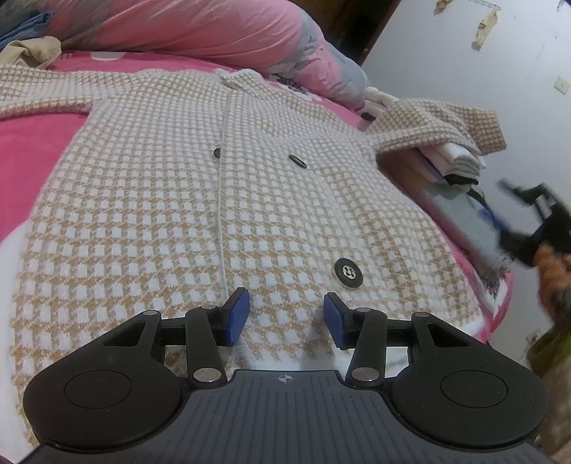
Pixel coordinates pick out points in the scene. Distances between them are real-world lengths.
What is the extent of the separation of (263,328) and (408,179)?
0.515 metres

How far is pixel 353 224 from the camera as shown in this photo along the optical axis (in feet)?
0.930

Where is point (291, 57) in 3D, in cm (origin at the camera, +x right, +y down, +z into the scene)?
(1.3, -59.8, 75.9)

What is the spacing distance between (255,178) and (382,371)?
8.87 inches

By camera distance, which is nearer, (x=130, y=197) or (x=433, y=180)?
(x=130, y=197)

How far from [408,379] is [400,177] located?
0.565 metres

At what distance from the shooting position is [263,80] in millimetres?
547

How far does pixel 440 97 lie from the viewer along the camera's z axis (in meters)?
1.307

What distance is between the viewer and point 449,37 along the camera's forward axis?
45.43 inches

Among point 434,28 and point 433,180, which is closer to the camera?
point 433,180

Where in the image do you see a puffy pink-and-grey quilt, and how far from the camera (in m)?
[221,32], 0.557 m

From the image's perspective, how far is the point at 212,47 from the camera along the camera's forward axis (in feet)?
1.959

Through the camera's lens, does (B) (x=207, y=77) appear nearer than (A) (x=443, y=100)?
Yes

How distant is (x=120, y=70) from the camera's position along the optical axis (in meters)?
0.404

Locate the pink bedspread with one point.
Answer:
[32, 150]

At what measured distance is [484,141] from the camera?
0.500 metres

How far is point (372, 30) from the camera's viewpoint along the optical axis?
172.7 centimetres

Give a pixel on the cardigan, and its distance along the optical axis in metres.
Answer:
(171,199), 0.201 metres

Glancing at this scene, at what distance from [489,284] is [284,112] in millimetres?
558

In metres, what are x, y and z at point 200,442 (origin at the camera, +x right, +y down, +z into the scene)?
(-0.018, 0.044, 0.041)
